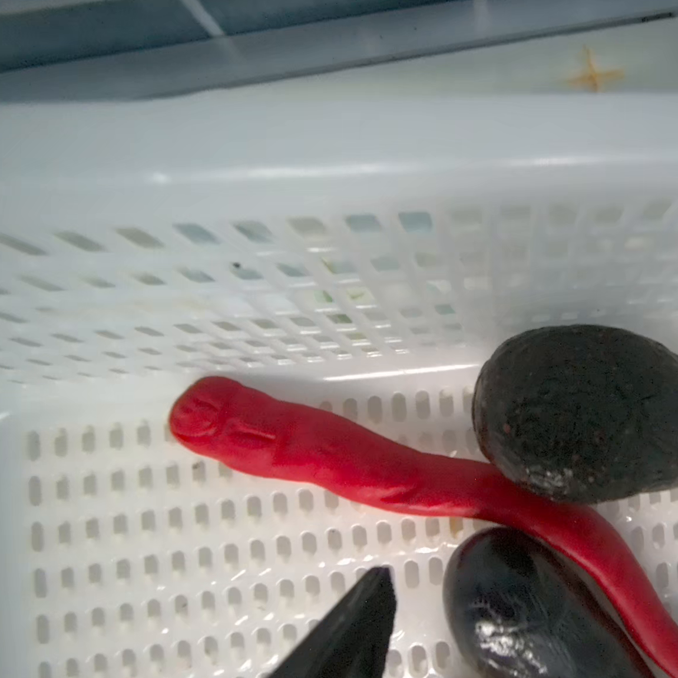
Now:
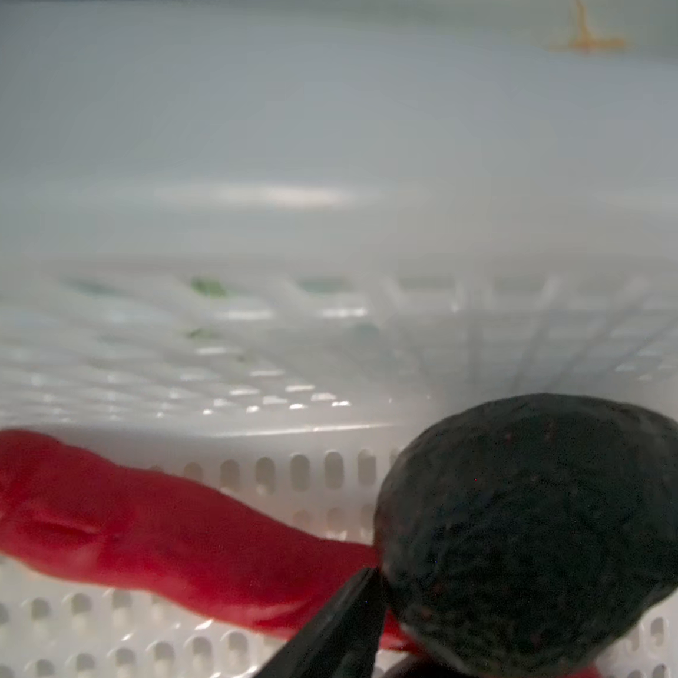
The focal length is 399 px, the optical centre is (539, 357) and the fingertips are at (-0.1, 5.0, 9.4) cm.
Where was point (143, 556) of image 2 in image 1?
[304, 454]
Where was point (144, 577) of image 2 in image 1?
[307, 469]
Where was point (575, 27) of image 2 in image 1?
[584, 65]
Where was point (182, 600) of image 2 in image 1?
[332, 485]
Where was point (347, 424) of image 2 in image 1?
[430, 367]
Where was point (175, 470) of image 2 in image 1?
[315, 405]
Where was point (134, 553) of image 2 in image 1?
[299, 452]
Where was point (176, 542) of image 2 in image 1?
[324, 445]
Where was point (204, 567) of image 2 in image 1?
[344, 461]
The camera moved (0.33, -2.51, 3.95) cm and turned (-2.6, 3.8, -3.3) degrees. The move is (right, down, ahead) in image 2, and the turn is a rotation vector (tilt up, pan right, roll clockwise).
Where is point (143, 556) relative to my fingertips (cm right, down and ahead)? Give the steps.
Match in image 1: (304, 454)
Lens distortion: small
With the camera's turn undone = (304, 454) rotated by (2.6, -3.8, 3.3) degrees = (264, 424)
Parallax in y = 424 - 556 = -132 px
Pixels from centre = 424 - 357 = 67 px
Depth = (focal length * move down - pixels from centre * move ahead) / parallax = (399 * (-2.51) - 67 * 3.95) / (-132) = (-1001.49 - 264.65) / (-132) = -1266.14 / (-132) = 9.6 cm
Right of the camera: about -9.5 cm
Down from the camera: about 4.5 cm
Offset = (right, down, depth) - fingertips = (-9.5, 4.5, 9.6) - (-0.1, 5.0, 9.4) = (-9.4, -0.5, 0.2) cm
If I closed now, would that point be between the fingertips? no
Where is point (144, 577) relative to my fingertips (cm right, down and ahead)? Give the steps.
Match in image 1: (307, 469)
Lens distortion: small
With the camera's turn undone = (307, 469) rotated by (2.6, -3.8, 3.3) degrees = (267, 439)
Parallax in y = 439 - 577 = -138 px
Pixels from centre = 439 - 357 = 82 px
Depth = (focal length * move down - pixels from centre * move ahead) / parallax = (399 * (-2.51) - 82 * 3.95) / (-138) = (-1001.49 - 323.9) / (-138) = -1325.39 / (-138) = 9.6 cm
Right of the camera: about -9.5 cm
Down from the camera: about 4.9 cm
Offset = (right, down, depth) - fingertips = (-9.5, 4.9, 9.6) - (-0.1, 5.0, 9.4) = (-9.4, -0.1, 0.2) cm
If I closed now, would that point be between the fingertips? no
